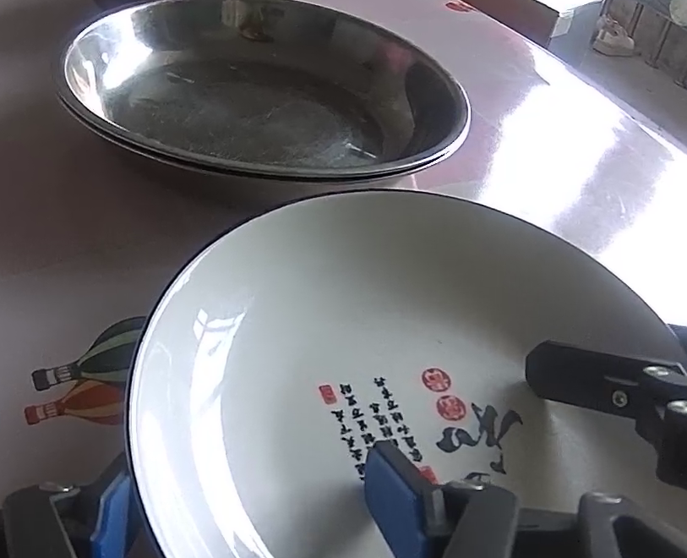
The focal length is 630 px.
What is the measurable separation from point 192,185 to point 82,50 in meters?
0.10

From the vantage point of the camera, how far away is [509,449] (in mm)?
185

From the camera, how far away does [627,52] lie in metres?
2.28

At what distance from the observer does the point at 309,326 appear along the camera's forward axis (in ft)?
0.63

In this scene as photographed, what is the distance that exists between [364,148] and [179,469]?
0.666 feet

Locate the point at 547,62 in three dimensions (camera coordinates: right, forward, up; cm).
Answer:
(17.0, 47.8, 17.7)

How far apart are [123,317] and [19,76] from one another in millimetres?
200

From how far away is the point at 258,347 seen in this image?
180 millimetres

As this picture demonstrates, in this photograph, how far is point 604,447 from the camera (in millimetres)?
183

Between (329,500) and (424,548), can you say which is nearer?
(424,548)

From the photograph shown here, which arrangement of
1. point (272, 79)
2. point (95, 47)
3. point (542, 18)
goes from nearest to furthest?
1. point (95, 47)
2. point (272, 79)
3. point (542, 18)

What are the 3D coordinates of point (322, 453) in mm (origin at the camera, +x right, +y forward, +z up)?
(-5, 168, -48)

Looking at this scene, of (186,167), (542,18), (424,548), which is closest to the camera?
(424,548)

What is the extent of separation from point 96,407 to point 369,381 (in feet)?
0.27

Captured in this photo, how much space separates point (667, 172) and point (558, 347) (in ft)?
0.87

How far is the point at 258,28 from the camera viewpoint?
33.7 cm

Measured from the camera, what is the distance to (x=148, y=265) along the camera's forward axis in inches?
8.72

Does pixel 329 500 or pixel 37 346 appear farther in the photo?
pixel 37 346

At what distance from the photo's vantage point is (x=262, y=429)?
0.17m

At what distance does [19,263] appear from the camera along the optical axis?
209 millimetres

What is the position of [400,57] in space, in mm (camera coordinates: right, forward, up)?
(33, 332, 122)

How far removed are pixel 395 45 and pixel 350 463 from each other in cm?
24.7

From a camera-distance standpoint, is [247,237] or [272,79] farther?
[272,79]
